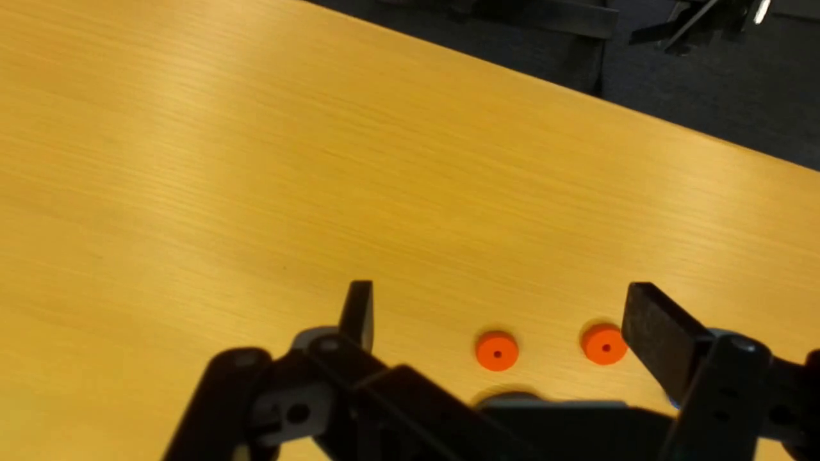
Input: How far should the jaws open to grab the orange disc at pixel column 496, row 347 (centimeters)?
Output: 3.7
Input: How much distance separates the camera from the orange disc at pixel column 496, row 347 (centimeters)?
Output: 41.4
